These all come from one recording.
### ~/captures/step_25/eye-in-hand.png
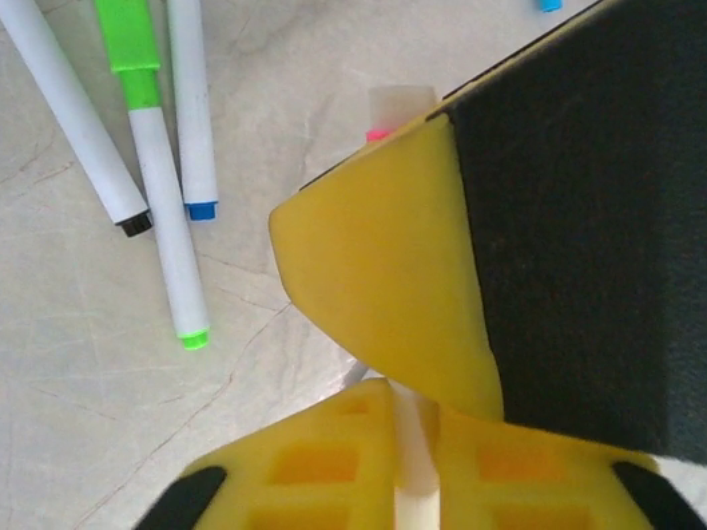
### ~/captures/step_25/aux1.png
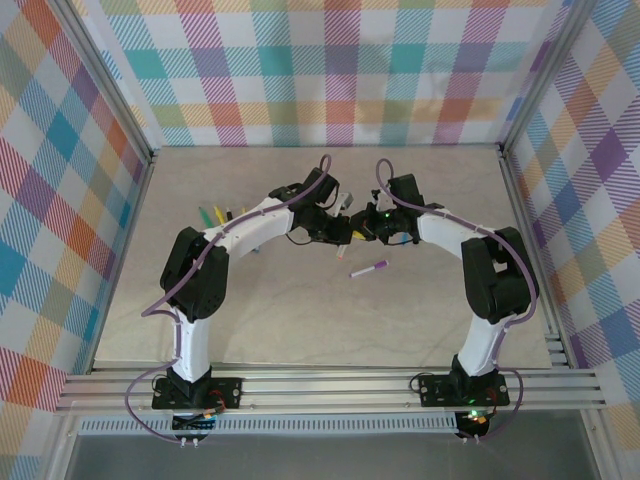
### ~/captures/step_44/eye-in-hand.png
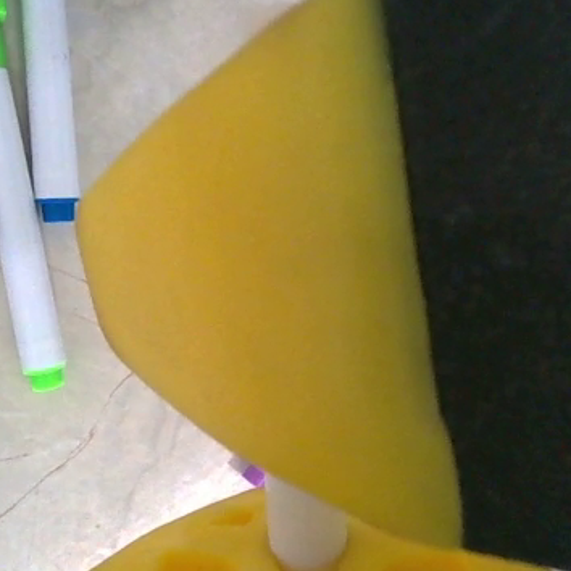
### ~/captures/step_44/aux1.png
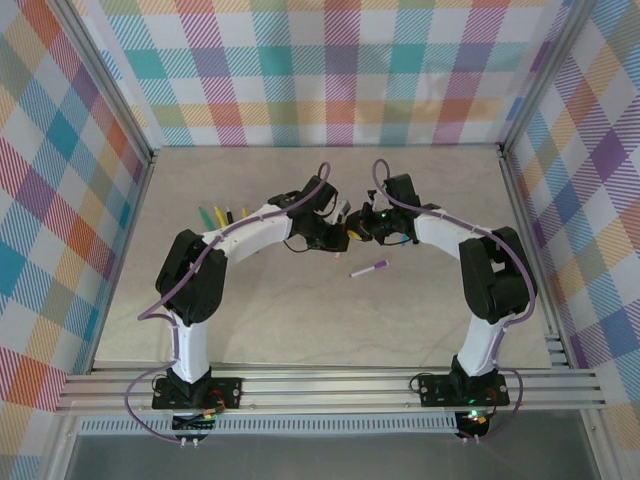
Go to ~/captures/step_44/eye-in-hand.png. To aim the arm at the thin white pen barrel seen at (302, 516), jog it 0.001 metres left and 0.021 metres up.
